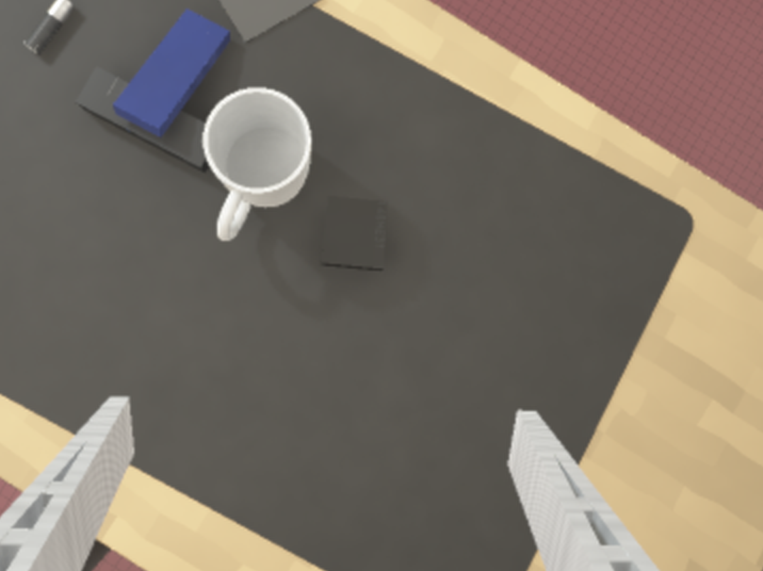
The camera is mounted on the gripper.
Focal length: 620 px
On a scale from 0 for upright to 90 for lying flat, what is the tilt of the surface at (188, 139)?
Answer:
90 degrees.
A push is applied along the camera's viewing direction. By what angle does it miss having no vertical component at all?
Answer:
83 degrees.
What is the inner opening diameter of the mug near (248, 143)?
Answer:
7.0 cm.
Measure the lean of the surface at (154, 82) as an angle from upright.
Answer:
74 degrees.
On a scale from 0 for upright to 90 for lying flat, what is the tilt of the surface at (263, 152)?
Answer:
90 degrees.
